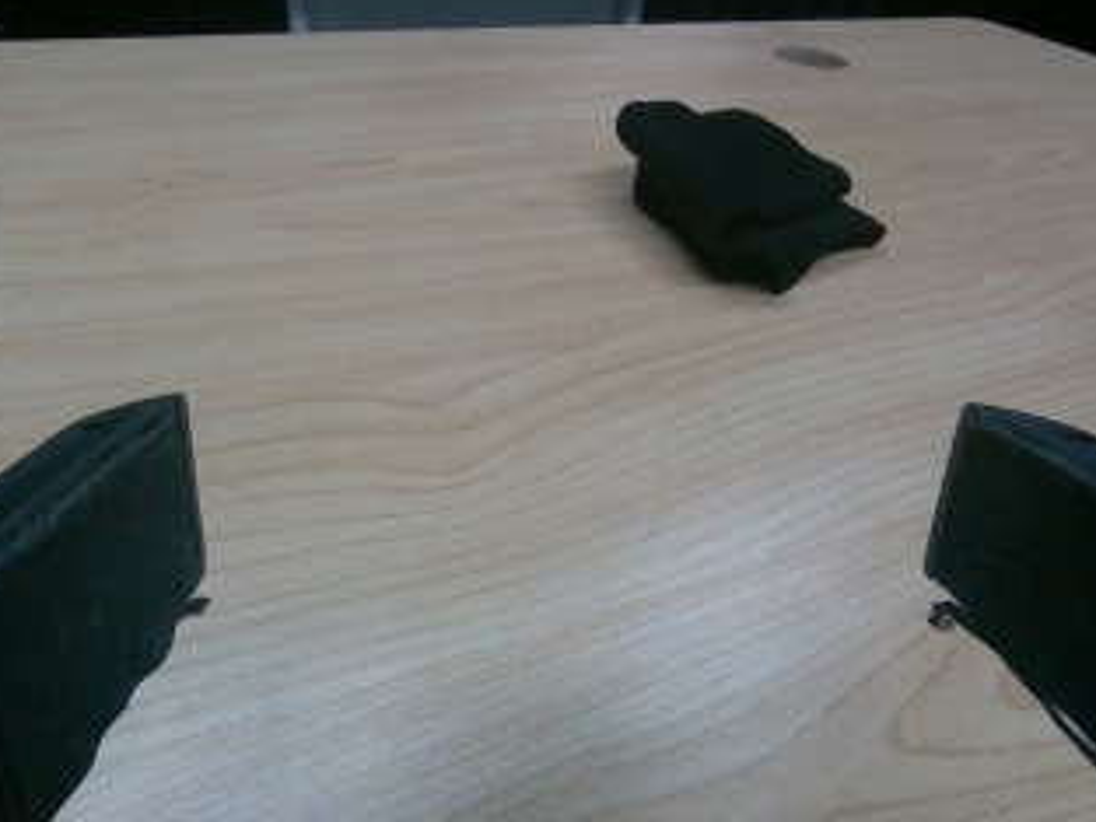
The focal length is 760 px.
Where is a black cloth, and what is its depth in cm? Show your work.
Pixel: (733, 183)
Endpoints: (643, 101), (817, 258)
Size in the image = sqrt((817 - 643)^2 + (258 - 101)^2) = 234 px
Real size ≈ 9.1 cm
Depth = focal length * real size / size in the image = 760 * 9.1 / 234 = 29.6 cm
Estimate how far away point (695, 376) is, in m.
0.226
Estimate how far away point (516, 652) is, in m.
0.151
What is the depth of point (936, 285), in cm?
27.8
